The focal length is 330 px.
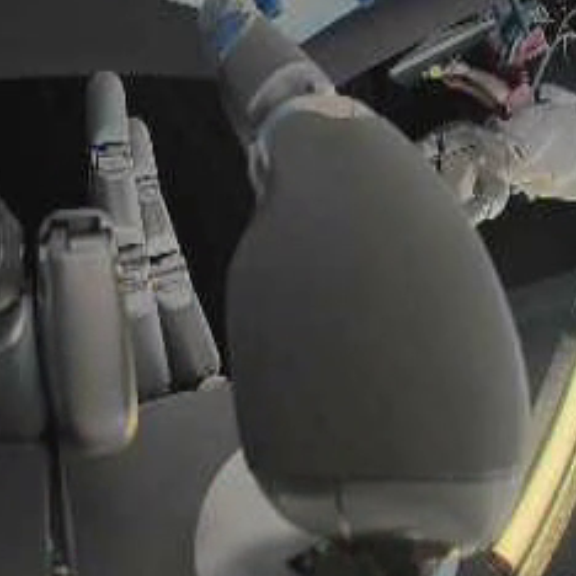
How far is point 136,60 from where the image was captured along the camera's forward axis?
23.9cm

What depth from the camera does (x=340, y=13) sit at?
1.043ft

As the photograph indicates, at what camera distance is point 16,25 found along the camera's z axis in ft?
0.396

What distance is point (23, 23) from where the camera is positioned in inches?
4.83

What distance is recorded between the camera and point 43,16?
0.127m
